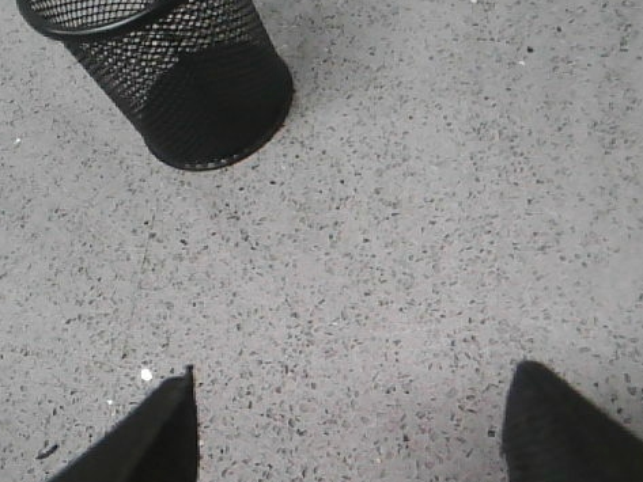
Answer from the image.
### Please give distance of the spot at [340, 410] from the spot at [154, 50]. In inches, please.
approximately 6.1 in

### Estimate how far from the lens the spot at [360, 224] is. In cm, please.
approximately 28.7 cm

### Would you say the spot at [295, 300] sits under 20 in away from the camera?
yes

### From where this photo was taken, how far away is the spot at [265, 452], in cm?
approximately 25.1 cm

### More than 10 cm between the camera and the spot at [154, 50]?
yes

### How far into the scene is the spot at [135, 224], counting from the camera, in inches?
approximately 12.7 in

